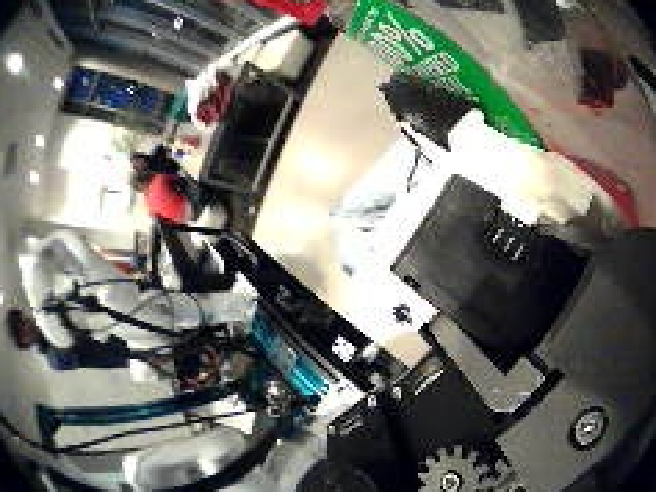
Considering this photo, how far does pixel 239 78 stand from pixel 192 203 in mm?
1345

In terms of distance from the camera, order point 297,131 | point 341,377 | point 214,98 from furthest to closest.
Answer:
point 214,98 > point 297,131 > point 341,377

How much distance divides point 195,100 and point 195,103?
0.023 meters

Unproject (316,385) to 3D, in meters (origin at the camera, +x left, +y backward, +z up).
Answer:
(0.028, -0.476, -0.355)

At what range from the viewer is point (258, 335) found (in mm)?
603

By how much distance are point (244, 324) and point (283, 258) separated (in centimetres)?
25.5

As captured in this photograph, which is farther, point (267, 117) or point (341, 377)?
point (267, 117)

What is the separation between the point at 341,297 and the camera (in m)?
0.506

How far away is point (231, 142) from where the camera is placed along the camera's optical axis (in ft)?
7.566

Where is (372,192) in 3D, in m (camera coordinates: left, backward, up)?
(-0.100, -0.458, 0.121)

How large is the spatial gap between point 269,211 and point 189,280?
43.3 centimetres

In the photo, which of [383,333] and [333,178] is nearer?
[383,333]

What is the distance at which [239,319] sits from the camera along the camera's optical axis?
0.612m

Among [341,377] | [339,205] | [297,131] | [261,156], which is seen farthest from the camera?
[261,156]

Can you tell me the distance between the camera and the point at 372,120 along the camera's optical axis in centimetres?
48.1

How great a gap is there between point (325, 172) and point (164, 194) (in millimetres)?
1934

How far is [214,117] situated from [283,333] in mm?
1471

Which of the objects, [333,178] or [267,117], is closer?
[333,178]

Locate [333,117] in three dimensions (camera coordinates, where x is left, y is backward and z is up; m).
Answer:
(-0.017, -0.560, 0.383)

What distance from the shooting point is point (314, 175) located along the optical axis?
589 millimetres

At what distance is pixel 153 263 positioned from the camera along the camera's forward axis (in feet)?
4.136

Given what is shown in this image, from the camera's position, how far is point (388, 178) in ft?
1.432

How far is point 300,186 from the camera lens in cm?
62.0
